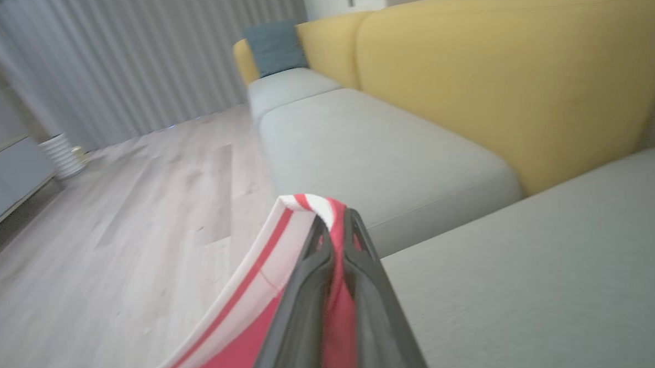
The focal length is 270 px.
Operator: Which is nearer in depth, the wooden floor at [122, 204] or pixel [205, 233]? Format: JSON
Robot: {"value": "pixel [205, 233]"}
